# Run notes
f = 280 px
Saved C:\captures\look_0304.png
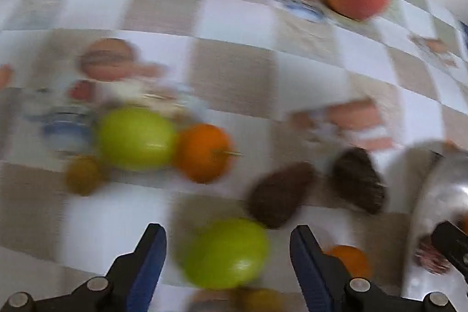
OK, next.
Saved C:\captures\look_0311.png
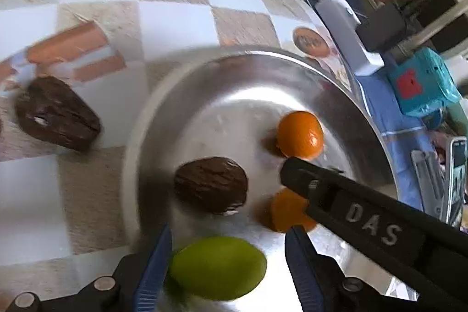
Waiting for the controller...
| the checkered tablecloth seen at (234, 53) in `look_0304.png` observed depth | 21 cm |
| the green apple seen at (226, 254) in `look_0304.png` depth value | 14 cm |
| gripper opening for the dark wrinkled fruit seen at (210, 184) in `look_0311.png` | 4 cm |
